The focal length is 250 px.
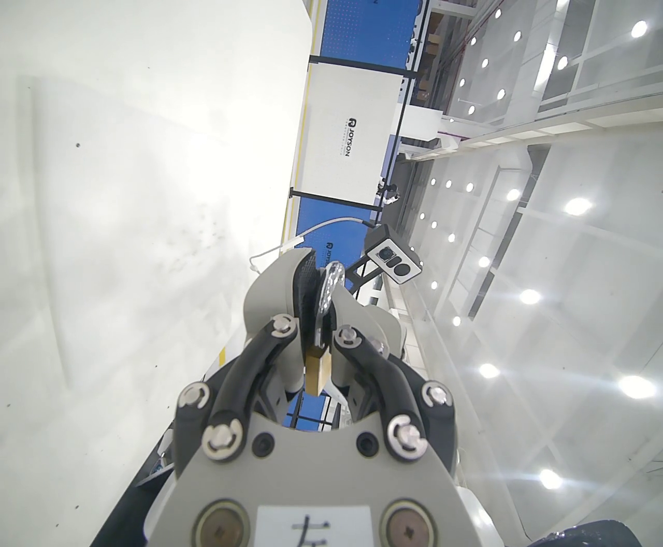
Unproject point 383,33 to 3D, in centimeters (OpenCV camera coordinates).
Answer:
(58.1, -229.5, 223.5)

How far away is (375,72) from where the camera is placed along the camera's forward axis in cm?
239.3

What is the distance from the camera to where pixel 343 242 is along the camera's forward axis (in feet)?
10.714

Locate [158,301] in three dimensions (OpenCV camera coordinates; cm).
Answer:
(-16.4, 2.7, 24.2)

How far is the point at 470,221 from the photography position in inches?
371.93

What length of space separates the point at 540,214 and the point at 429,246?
4.134 meters

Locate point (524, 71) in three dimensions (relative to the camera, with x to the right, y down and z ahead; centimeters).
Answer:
(671.4, -670.9, 748.3)

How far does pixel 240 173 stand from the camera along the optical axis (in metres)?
0.342

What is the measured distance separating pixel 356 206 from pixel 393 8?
1899 mm

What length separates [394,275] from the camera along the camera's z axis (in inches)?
11.07

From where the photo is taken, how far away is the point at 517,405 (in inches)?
267.85

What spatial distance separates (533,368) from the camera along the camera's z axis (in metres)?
6.819

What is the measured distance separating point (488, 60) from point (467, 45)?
6.020 ft

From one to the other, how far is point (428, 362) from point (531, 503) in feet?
15.152

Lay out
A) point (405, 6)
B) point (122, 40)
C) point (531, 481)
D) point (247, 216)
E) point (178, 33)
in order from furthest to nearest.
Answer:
point (531, 481) > point (405, 6) > point (247, 216) > point (178, 33) > point (122, 40)

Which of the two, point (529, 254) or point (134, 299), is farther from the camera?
point (529, 254)

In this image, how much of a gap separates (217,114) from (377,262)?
0.233 m

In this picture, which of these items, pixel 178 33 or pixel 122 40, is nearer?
pixel 122 40

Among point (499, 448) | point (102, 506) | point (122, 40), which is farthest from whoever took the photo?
point (499, 448)

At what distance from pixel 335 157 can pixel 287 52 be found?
2633mm

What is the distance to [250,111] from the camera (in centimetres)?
32.4

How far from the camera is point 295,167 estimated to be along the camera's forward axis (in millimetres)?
2981

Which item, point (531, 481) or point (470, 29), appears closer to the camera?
point (531, 481)
